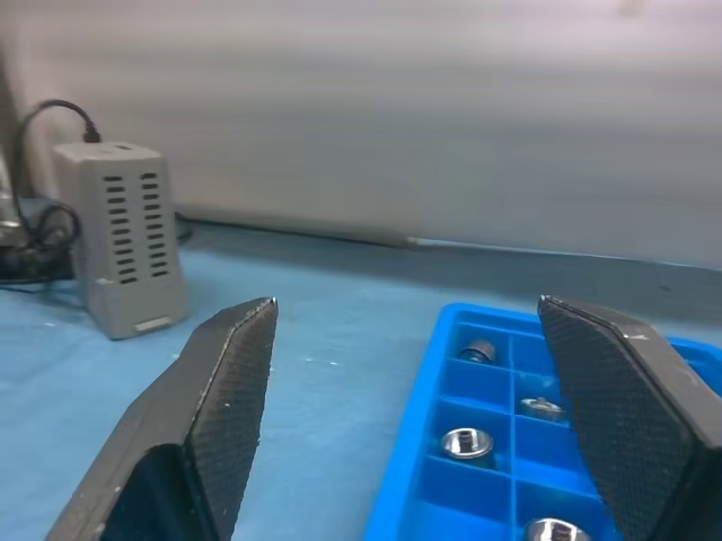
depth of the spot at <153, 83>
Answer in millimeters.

714 millimeters

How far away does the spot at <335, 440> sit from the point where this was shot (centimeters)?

31.4 centimeters

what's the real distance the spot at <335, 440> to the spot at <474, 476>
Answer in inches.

4.2 inches

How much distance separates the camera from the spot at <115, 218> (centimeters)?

39.1 centimeters

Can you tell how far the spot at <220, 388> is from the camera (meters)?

0.070 meters

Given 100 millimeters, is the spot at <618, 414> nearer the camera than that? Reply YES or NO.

YES

